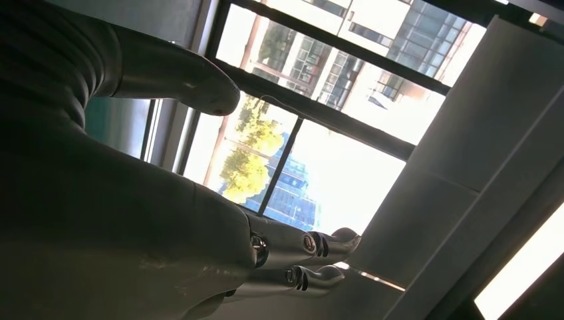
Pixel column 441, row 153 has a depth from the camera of 2.06m.
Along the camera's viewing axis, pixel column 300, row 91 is 2.27m out.
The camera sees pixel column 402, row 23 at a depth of 2.02m.
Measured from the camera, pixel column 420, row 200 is 2.18m away.
